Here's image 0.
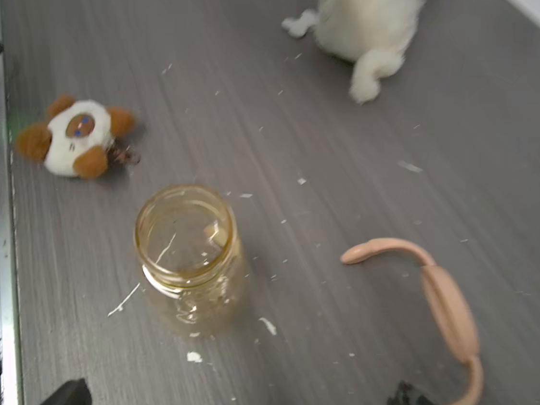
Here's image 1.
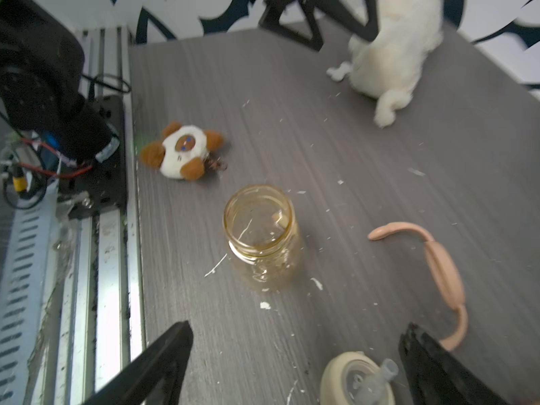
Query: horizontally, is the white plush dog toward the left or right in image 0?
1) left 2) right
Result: 2
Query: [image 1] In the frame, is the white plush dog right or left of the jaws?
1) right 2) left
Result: 1
